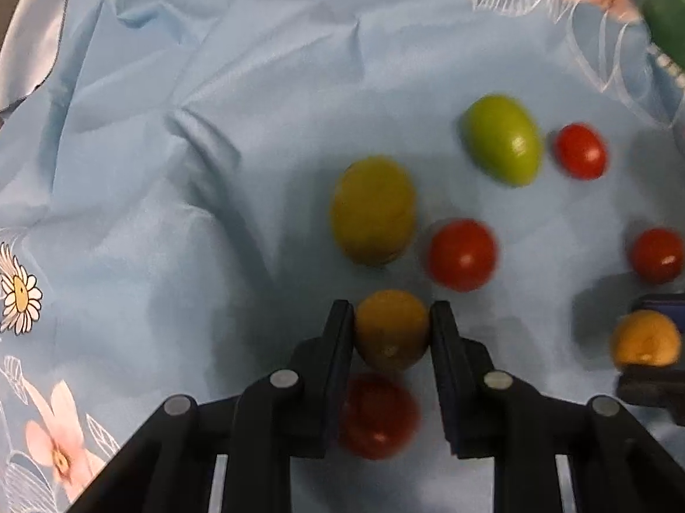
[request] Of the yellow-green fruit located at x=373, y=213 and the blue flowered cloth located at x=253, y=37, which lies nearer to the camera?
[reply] The yellow-green fruit.
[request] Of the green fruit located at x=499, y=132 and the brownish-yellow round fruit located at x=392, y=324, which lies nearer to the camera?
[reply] The brownish-yellow round fruit.
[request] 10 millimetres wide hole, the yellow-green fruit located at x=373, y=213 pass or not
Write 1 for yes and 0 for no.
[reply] 0
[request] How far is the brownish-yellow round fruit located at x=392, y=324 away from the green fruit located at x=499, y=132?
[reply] 9.4 centimetres.
